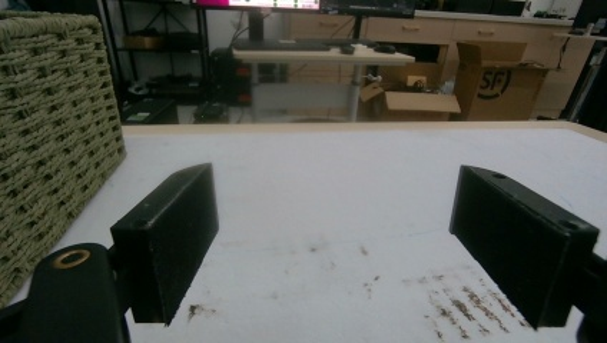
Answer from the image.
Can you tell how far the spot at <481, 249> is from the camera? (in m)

0.1 meters

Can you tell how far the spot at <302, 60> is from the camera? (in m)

1.3 meters

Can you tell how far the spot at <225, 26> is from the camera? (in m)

2.7 meters

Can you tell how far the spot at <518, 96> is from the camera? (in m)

2.2 meters

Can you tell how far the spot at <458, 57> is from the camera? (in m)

2.5 meters

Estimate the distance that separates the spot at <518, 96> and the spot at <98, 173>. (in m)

2.6 meters

